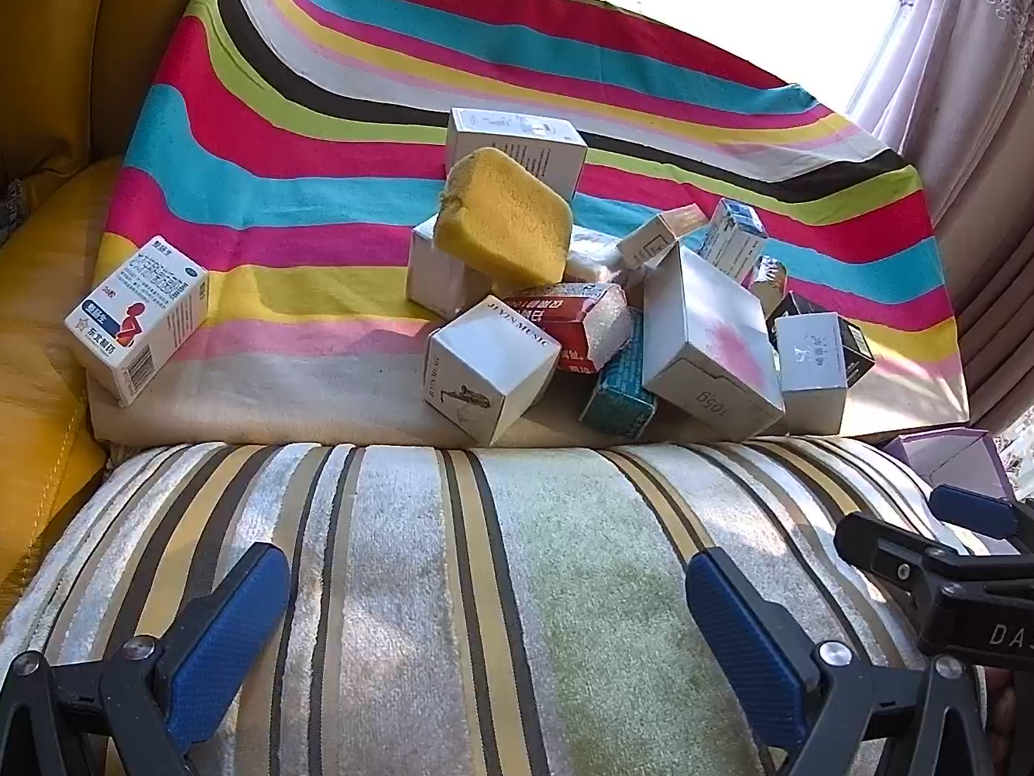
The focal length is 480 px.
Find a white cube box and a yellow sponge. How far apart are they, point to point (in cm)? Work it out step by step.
White cube box: at (492, 360), depth ≈ 18.7 cm
Yellow sponge: at (505, 224), depth ≈ 19.6 cm
Offset across the image ≈ 6.1 cm
Depth offset = 19.6 - 18.7 = 0.9 cm
Distance = sqrt(offset across the image^2 + depth offset^2) = sqrt(6.1^2 + 0.9^2) = 6.2 cm
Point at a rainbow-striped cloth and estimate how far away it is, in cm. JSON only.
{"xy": [286, 154], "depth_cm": 31.4}
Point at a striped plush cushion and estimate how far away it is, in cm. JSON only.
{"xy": [492, 686], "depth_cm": 9.0}
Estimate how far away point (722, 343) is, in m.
0.197
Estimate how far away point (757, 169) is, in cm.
52.3
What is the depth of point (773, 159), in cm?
51.9
